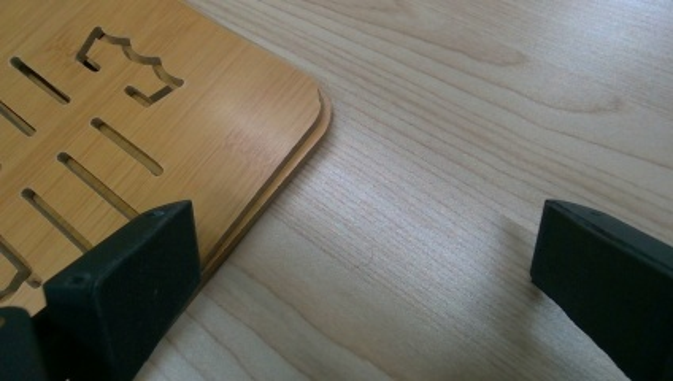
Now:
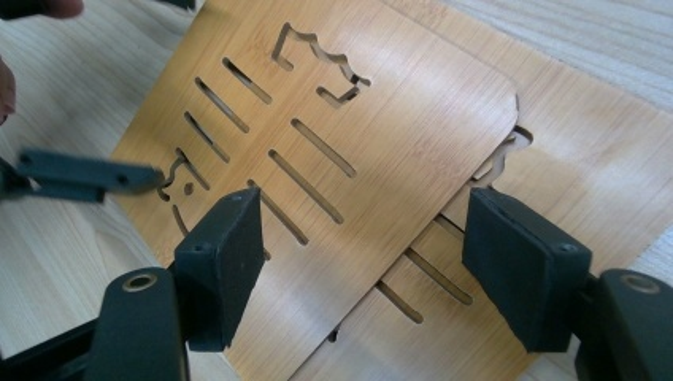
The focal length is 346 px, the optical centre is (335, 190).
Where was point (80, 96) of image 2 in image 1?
out of view
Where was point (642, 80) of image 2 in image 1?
[308, 68]
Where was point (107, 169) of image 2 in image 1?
moved
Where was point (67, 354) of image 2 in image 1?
on the gripper
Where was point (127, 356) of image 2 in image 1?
on the gripper
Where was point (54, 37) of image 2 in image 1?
out of view
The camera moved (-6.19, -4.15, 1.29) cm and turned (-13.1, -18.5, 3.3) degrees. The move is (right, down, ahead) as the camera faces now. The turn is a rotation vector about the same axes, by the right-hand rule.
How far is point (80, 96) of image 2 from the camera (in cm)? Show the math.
In image 1: out of view, so can't triangulate
Depth ~ 21.2 cm
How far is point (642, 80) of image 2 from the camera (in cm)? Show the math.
In image 1: (308, 68)
Lens distortion: small
Without the rotation = (308, 68) rotated by (13.1, 18.5, -3.3) degrees = (415, -37)
Shift in x = 415 - 642 = -227 px
Pixels from centre = 415 - 335 = 80 px
Depth = (focal length * move right - pixels from centre * move ahead) / shift = (346 * (-6.19) - 80 * 1.29) / (-227) = (-2141.74 - 103.2) / (-227) = -2244.94 / (-227) = 9.9 cm
